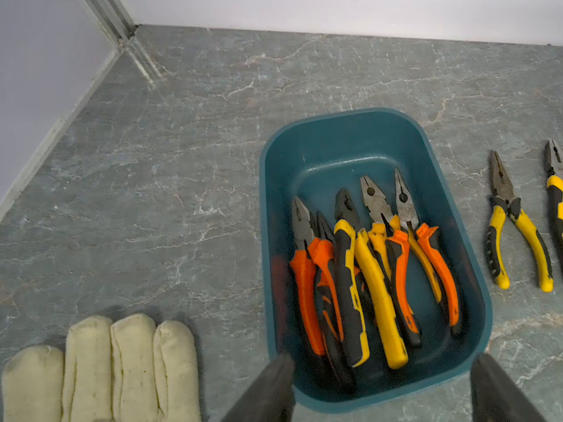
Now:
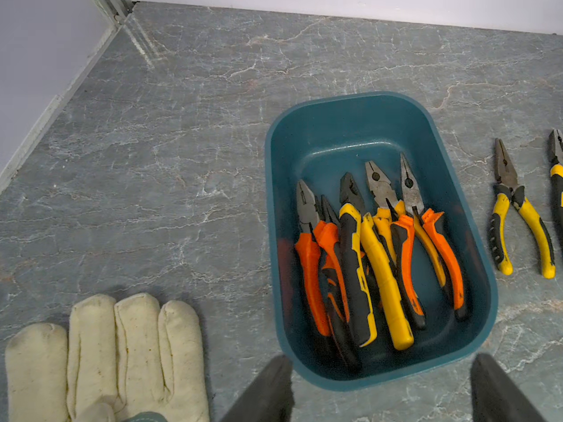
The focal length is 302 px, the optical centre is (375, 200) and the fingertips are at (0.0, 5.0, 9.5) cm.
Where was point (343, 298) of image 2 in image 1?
[337, 316]
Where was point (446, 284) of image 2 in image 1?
[441, 300]
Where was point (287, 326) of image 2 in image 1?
[280, 344]
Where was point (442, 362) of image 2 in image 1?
[439, 380]
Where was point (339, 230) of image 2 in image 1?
[333, 247]
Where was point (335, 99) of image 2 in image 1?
[331, 116]
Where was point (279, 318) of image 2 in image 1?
[271, 339]
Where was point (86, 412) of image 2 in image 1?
out of view
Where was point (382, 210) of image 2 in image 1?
[377, 225]
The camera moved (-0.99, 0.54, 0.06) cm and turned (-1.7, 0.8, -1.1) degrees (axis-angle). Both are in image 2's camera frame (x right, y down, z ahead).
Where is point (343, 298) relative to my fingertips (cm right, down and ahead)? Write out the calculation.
Same point in image 1: (337, 316)
Lens distortion: small
With the camera's turn undone = (337, 316) rotated by (1.7, -0.8, 1.1) degrees = (331, 305)
Shift in x = 331 − 343 = -12 px
Pixels from centre = 331 − 375 = -44 px
Depth = (focal length × move right − pixels from centre × move ahead) / shift = (302 × (-0.99) − (-44) × 0.06) / (-12) = (-298.98 − (-2.64)) / (-12) = -296.34 / (-12) = 24.7 cm
Right of the camera ≈ -2.6 cm
Down from the camera ≈ 7.5 cm
From the fingertips = (right, down, depth) − fingertips = (-2.6, 7.5, 24.7) − (0.0, 5.0, 9.5) = (-2.6, 2.5, 15.2) cm
Between the fingers? no
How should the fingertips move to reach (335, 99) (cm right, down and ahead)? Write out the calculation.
Same point in image 1: (331, 116)
Lens distortion: small
With the camera's turn undone = (331, 116) rotated by (1.7, -0.8, 1.1) degrees = (328, 105)
Shift in x = 328 − 335 = -7 px, too small to triangulate
Depth ≈ 30.8 cm
Right of the camera ≈ -4.1 cm
Down from the camera ≈ -9.7 cm
From the fingertips = (right, down, depth) − fingertips = (-4.1, -9.7, 30.8) − (0.0, 5.0, 9.5) = (-4.1, -14.7, 21.3) cm
Between the fingers? no
